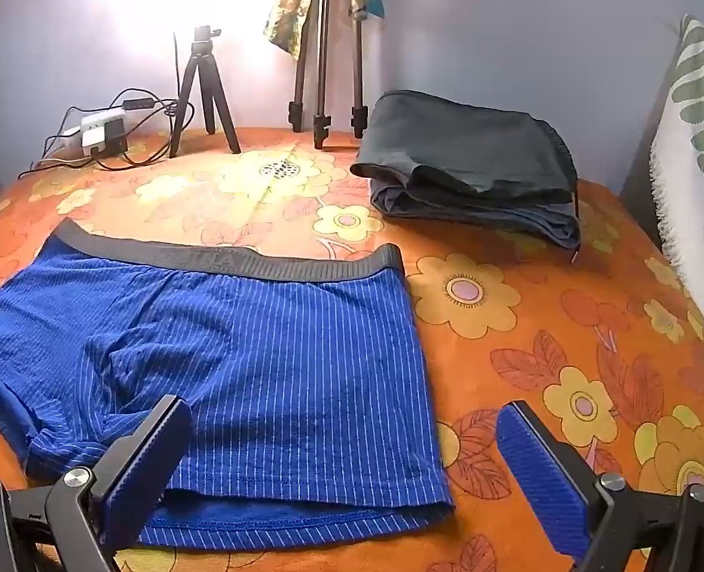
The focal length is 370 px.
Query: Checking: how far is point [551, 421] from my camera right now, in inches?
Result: 8.4 inches
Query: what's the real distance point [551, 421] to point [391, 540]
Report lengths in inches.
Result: 5.3 inches
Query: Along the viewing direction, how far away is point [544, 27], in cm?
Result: 42.3 centimetres
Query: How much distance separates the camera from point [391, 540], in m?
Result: 0.157 metres
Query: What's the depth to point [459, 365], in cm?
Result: 24.7 centimetres
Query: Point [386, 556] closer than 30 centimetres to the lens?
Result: Yes
